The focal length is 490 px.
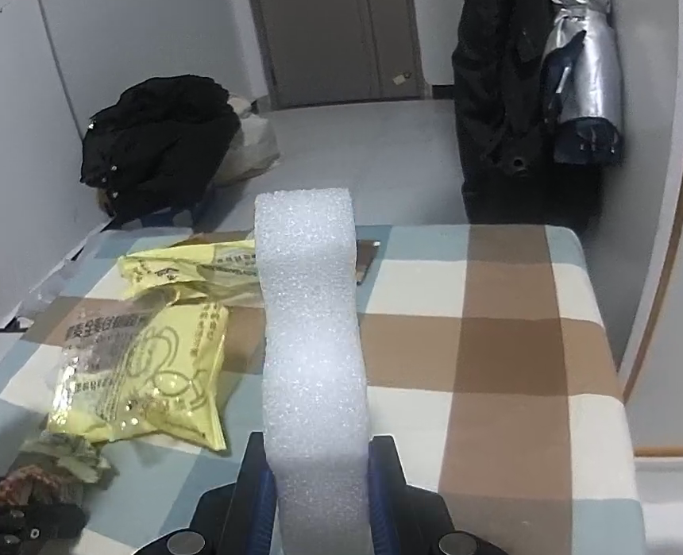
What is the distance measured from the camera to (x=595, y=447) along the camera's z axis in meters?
0.199

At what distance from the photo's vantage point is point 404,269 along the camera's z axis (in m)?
0.343

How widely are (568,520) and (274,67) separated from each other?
2637mm

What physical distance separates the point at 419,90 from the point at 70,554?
2.503m

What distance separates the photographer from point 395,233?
1.261ft

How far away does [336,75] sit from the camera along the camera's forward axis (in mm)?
2417

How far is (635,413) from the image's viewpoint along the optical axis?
1.475 ft

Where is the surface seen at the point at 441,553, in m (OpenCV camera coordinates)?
(0.017, 0.046, 0.072)

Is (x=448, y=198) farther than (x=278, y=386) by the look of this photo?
Yes

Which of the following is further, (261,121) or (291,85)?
(291,85)

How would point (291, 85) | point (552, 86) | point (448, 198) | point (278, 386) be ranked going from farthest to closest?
point (291, 85), point (448, 198), point (552, 86), point (278, 386)

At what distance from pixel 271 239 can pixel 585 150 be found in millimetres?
409

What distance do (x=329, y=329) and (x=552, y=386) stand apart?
175mm

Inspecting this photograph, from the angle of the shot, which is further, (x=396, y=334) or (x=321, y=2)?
(x=321, y=2)

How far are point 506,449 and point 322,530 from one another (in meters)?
0.128

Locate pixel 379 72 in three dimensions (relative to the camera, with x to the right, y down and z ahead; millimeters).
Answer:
(199, -1059, 2365)

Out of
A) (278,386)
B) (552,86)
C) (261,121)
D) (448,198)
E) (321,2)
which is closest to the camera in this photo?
(278,386)

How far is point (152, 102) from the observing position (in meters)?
1.165

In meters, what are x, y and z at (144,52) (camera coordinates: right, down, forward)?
(-0.706, -0.841, 1.560)

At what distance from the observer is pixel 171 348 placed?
0.824 feet

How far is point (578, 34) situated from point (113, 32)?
153.2 centimetres

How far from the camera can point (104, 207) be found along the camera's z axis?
137.9cm

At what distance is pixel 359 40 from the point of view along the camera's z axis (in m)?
2.285
